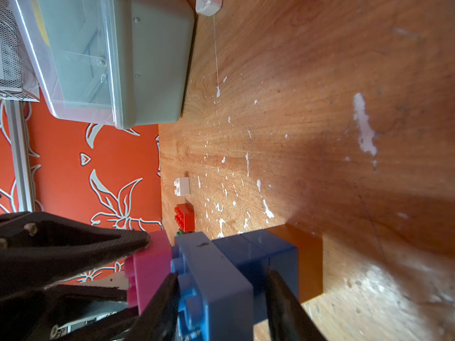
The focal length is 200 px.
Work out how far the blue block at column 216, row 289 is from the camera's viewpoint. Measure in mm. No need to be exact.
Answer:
73
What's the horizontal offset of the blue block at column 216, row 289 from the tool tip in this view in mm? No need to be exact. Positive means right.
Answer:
-3
